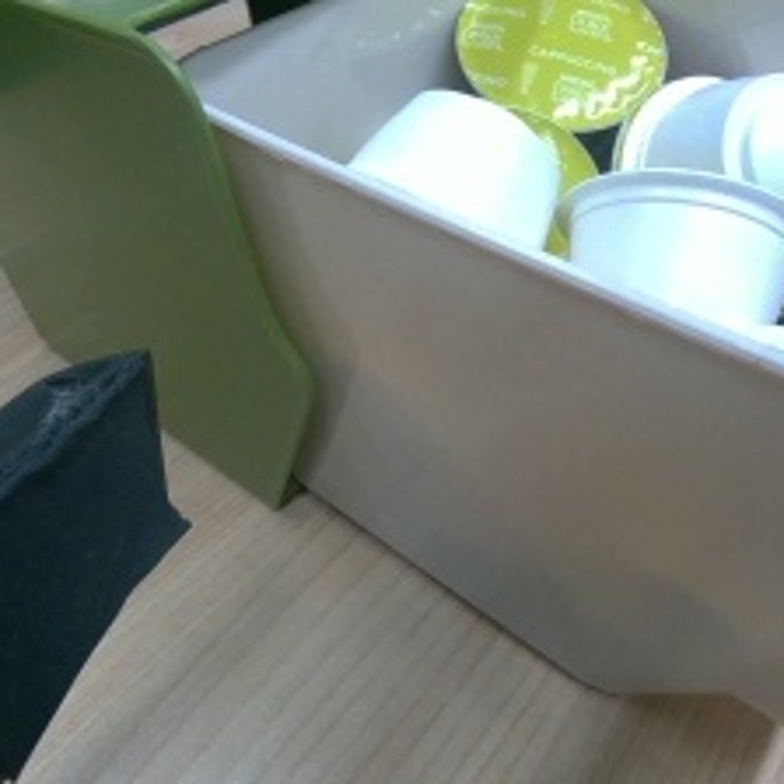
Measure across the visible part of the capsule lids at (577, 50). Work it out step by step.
Real span ≈ 5.3 cm
Edges: (467, 3), (660, 86)
Span in the image = √((660 − 467)² + (86 − 3)²) = 210 px
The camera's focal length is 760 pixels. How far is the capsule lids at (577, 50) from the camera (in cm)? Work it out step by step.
Depth = focal length × real span ÷ span in the image = 760 × 5.3 ÷ 210 = 19.2 cm
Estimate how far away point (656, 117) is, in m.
0.177
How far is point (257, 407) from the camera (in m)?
0.170
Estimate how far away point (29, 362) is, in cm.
25.6
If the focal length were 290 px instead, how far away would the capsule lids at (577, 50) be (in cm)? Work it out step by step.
Depth = focal length × real span ÷ span in the image = 290 × 5.3 ÷ 210 = 7.3 cm
